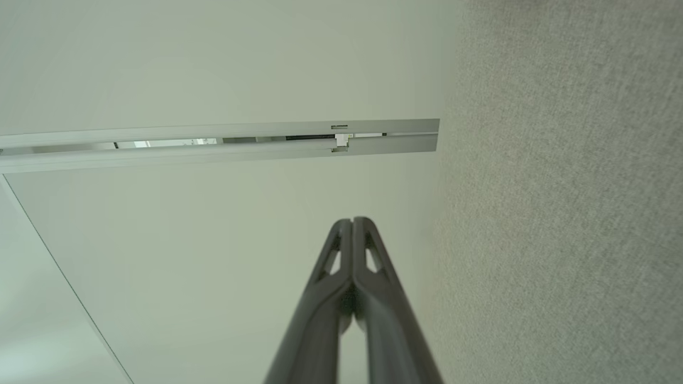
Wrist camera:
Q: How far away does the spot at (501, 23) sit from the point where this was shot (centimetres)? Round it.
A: approximately 26 cm
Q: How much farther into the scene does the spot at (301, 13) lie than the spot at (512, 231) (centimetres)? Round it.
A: approximately 40 cm
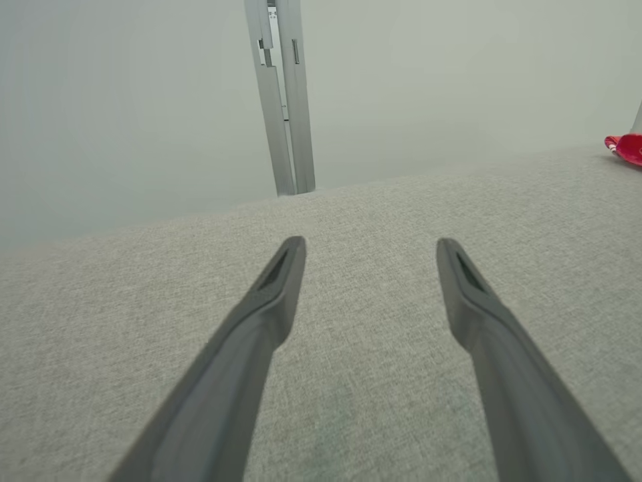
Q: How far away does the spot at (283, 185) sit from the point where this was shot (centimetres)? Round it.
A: approximately 65 cm
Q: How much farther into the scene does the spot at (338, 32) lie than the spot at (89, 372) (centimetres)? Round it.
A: approximately 36 cm
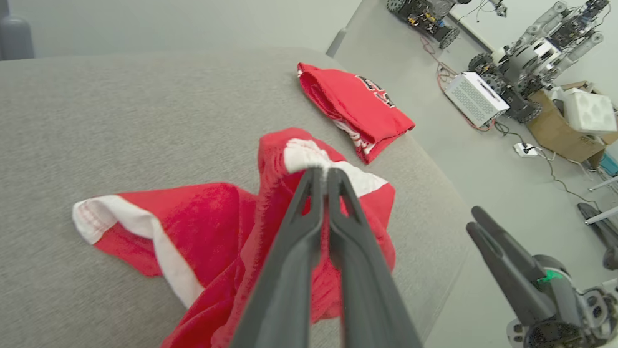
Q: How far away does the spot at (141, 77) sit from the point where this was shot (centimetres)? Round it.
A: approximately 36 cm
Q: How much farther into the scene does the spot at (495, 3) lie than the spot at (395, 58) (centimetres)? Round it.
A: approximately 34 cm
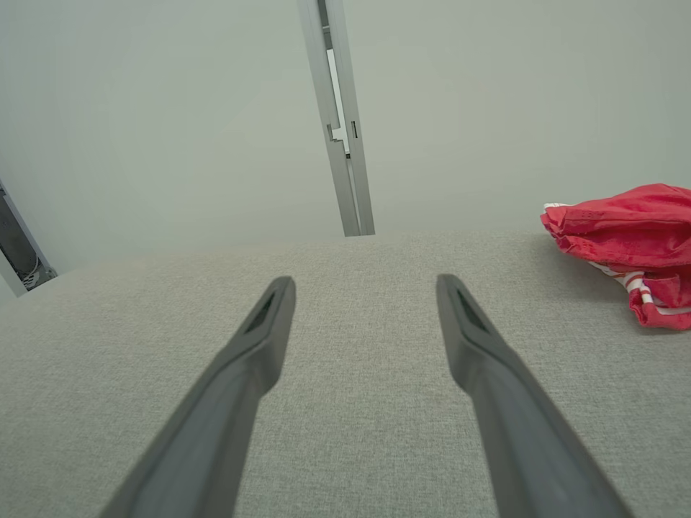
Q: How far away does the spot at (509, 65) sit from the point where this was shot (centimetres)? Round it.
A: approximately 64 cm
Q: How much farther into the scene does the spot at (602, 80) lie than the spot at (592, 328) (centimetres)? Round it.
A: approximately 34 cm
